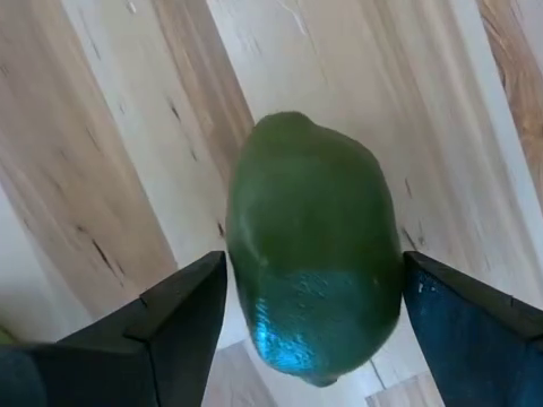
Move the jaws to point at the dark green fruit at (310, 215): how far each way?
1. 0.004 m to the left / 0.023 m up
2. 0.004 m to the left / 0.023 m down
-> 1
